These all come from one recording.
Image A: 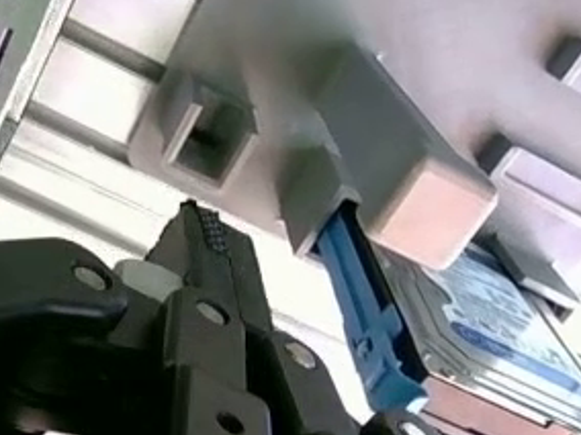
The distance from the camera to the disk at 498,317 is 32 cm.
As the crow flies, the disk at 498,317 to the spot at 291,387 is 22 cm.
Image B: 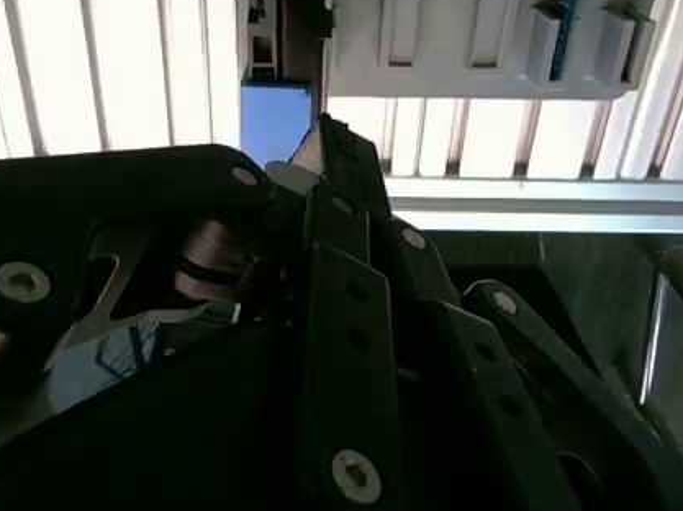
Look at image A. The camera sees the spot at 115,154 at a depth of 37 cm.
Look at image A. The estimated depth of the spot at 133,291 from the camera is 13 cm.
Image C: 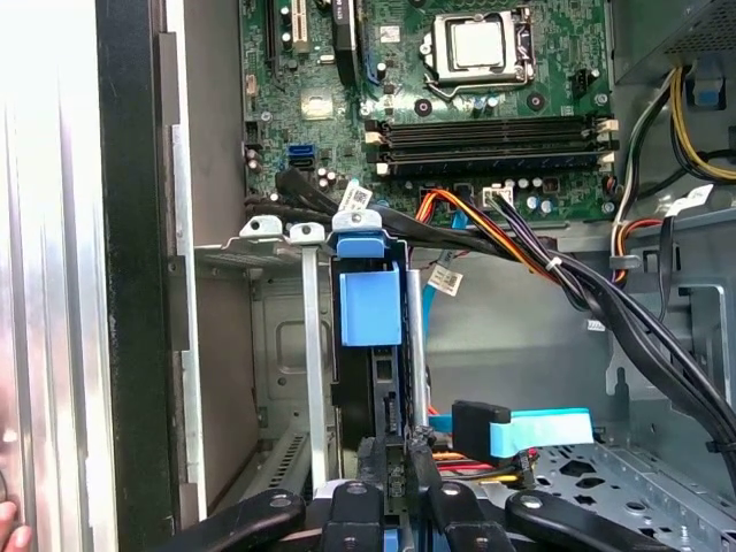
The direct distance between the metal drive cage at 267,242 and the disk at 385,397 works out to 7 cm.
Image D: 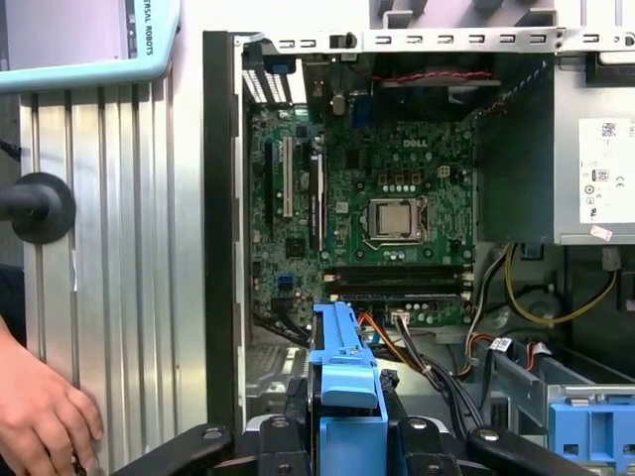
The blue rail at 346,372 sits 13 cm from the camera.
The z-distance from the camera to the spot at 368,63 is 29 cm.
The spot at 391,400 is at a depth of 14 cm.
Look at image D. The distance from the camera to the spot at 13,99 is 47 cm.
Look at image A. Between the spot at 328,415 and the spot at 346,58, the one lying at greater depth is the spot at 346,58.
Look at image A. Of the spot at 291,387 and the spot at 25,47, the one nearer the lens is the spot at 291,387.
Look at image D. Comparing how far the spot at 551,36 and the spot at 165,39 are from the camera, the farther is the spot at 165,39.
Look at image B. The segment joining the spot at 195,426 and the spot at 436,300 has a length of 5 cm.
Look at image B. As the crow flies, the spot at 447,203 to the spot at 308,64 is 23 cm.
